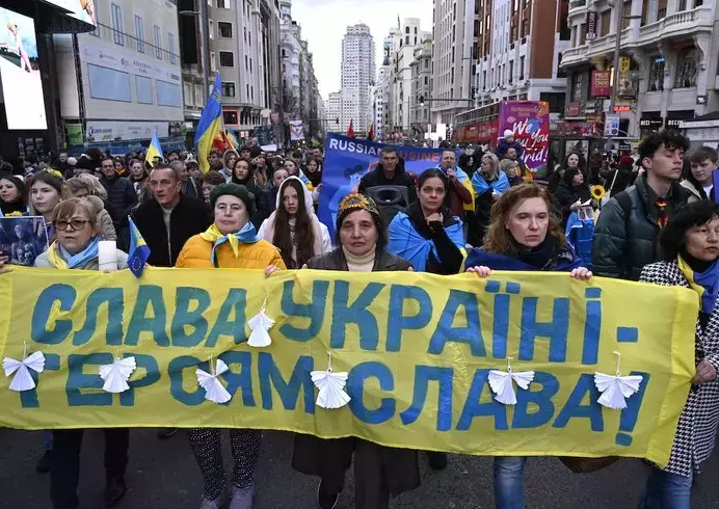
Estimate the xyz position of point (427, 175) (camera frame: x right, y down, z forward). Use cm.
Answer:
(48, -56, 401)

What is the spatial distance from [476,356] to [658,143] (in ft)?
6.02

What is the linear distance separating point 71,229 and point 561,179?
7.01 meters

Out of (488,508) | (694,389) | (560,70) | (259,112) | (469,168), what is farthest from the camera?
(259,112)

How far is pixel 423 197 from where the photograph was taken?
12.9 ft

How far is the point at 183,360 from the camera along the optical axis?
2992mm

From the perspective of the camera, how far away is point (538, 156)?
16.0m

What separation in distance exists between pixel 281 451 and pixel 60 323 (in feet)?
5.44

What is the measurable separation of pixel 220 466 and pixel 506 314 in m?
1.74

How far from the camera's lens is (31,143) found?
68.7 feet

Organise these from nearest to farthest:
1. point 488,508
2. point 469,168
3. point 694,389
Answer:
point 694,389
point 488,508
point 469,168

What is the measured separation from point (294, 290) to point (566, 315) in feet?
4.50

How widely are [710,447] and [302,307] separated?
2113 mm

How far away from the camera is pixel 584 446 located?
9.35ft

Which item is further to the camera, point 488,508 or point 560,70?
point 560,70

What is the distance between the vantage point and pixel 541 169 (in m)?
15.5

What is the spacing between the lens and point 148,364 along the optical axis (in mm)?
3006

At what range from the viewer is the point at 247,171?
7.90 meters

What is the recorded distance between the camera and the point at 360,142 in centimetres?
886

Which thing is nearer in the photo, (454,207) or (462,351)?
(462,351)

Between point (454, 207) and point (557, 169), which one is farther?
point (557, 169)

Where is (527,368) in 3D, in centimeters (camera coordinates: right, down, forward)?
(83, 56, 284)

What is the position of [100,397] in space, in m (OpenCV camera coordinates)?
(-1.36, 0.75, 3.02)
